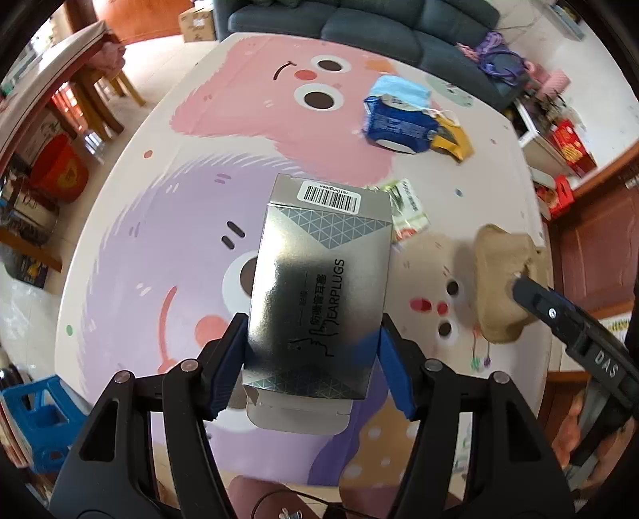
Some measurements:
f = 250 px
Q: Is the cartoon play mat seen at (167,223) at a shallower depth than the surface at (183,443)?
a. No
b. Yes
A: a
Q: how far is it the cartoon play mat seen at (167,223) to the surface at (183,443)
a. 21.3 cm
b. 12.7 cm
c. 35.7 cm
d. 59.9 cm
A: a
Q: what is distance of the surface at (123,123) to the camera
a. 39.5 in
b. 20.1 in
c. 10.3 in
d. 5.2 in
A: a
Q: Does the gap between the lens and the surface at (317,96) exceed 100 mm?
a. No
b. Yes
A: b
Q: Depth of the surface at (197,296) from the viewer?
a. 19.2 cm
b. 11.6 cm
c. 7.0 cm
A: a
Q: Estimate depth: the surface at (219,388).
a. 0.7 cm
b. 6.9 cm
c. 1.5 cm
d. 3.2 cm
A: b
